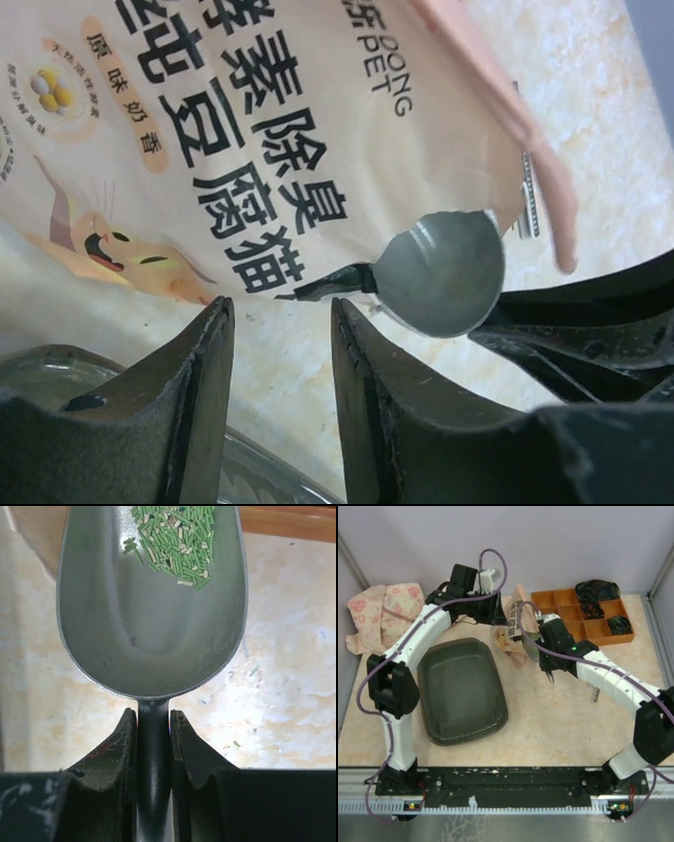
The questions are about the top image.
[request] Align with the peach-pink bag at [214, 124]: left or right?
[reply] left
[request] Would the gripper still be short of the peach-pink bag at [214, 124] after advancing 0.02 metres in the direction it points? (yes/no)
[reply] yes
